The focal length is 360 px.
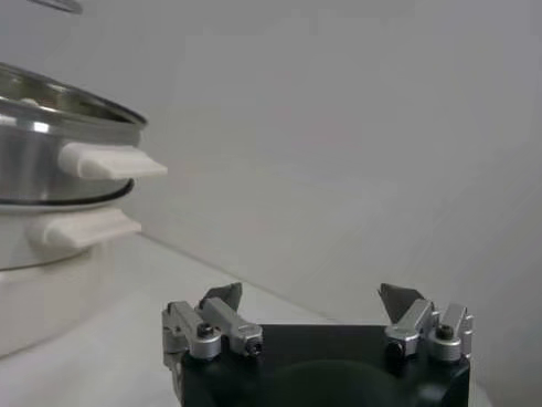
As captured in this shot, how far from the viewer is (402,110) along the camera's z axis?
1.711 feet

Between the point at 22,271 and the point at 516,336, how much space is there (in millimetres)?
622

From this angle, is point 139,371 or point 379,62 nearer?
point 139,371

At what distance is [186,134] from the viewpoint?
62.4 centimetres

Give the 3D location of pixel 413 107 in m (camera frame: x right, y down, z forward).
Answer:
(0.209, -0.140, 0.517)

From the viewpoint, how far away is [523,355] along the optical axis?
513 millimetres

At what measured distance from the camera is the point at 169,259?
2.006 feet

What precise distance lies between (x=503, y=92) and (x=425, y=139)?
4.74 inches

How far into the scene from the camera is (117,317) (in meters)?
0.43

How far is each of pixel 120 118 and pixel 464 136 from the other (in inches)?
18.13

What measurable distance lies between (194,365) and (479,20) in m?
0.56

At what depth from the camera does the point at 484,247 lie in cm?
51.2

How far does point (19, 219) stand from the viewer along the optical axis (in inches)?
10.95

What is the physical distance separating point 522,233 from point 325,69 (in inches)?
14.88

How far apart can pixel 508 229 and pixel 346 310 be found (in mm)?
273

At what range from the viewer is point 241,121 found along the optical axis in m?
0.59

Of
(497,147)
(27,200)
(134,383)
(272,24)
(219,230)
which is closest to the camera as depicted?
(27,200)

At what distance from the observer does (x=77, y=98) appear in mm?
469

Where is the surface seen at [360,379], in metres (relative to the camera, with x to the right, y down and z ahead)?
(0.031, 0.061, 0.122)

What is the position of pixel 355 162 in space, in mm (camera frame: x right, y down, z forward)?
(132, -64, 551)

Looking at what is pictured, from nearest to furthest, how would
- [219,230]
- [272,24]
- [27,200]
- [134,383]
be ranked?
[27,200] → [134,383] → [272,24] → [219,230]

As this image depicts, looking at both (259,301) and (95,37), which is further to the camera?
(95,37)
